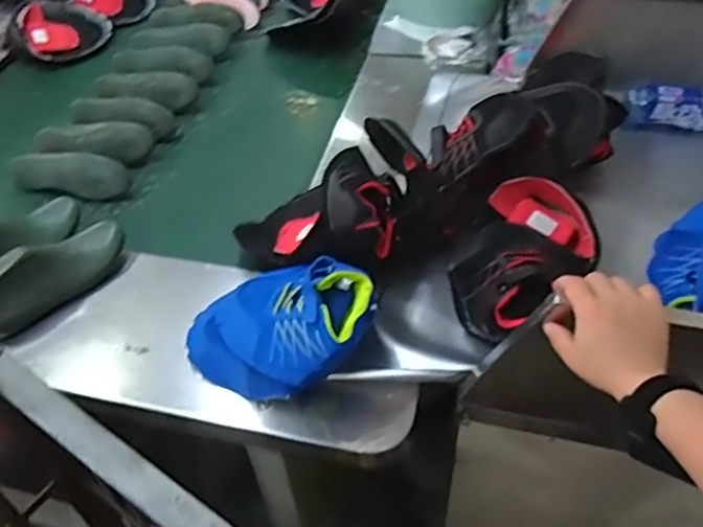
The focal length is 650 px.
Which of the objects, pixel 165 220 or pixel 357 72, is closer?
pixel 165 220

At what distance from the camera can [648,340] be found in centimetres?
55.6

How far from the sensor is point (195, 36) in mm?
1356

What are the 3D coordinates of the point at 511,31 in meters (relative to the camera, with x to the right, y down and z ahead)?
(0.336, -0.488, 1.364)

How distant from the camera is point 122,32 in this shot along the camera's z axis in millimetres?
1475

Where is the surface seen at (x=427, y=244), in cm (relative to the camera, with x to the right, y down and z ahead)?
(10.5, -2.7, 89.9)

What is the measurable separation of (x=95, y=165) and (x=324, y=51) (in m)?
0.56

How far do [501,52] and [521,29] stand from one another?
0.257 ft

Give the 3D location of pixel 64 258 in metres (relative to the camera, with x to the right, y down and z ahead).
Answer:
(-0.393, -0.006, 0.886)

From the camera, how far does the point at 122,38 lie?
4.741ft

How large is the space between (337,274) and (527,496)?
0.42 meters

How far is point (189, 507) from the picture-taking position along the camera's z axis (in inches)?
24.03

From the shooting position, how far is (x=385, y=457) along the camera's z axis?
78.1 centimetres

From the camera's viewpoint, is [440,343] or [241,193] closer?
[440,343]

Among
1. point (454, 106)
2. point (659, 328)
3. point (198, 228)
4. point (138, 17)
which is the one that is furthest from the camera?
point (138, 17)

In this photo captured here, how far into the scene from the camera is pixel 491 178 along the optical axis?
1.02m

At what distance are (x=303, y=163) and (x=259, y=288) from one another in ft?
1.28

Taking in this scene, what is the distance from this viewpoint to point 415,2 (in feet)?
4.69

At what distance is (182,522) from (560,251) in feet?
1.84

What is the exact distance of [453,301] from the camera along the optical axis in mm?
840

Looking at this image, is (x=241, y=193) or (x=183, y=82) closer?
(x=241, y=193)

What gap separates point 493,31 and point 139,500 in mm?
1208

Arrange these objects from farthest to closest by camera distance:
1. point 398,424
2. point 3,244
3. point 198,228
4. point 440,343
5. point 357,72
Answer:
1. point 357,72
2. point 198,228
3. point 3,244
4. point 440,343
5. point 398,424
